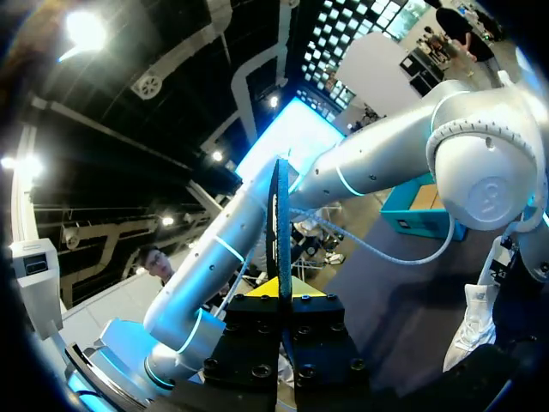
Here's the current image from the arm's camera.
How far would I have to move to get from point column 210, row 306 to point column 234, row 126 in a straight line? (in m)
They're about 6.071 m apart.
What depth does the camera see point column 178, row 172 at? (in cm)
Roughly 524.2 cm from the viewpoint.
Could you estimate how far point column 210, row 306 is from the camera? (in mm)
That's 1046 mm.
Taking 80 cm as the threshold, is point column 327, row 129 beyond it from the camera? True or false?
true
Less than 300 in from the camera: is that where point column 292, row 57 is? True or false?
true
